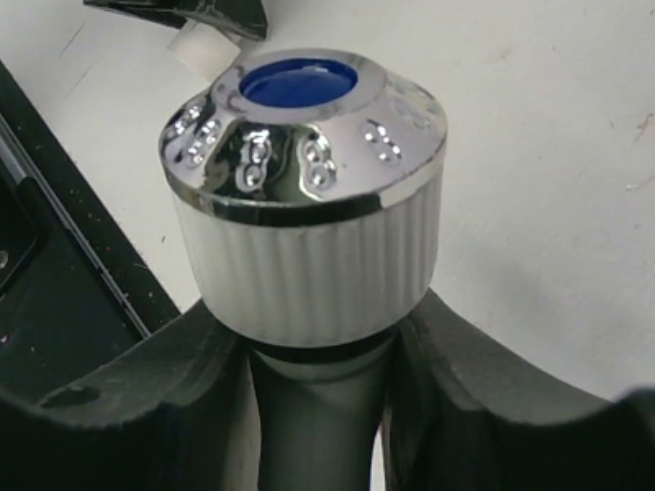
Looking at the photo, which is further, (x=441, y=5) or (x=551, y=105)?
(x=441, y=5)

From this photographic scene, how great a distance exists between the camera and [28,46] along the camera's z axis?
1.718 feet

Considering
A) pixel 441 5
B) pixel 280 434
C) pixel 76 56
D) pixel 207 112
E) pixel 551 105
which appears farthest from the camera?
pixel 76 56

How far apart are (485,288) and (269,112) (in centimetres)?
23.5

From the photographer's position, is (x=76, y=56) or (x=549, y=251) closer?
(x=549, y=251)

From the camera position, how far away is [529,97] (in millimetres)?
309

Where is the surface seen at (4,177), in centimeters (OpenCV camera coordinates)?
(-24.7, -5.2, 48.3)

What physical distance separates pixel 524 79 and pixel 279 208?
0.270 metres

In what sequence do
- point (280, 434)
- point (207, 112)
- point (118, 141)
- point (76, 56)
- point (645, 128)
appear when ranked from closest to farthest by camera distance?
point (207, 112) < point (280, 434) < point (645, 128) < point (118, 141) < point (76, 56)

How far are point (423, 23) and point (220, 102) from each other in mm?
289

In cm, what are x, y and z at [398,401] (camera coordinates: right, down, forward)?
(1.0, 2.2, 9.2)

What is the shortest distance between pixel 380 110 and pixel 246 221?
0.076 ft

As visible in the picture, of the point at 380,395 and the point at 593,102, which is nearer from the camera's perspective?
the point at 380,395

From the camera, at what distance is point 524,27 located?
0.318m

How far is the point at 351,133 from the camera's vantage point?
0.079 metres

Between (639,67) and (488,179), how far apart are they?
0.085 m

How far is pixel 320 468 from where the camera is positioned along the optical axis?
0.349ft

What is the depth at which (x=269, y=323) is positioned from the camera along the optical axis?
0.088 meters

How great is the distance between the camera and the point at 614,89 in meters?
0.290

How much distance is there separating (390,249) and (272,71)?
0.108ft

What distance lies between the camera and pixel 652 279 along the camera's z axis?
0.877 ft

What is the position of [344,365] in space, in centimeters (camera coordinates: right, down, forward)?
(0.3, 1.8, 9.8)

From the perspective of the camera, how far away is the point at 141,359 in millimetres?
88
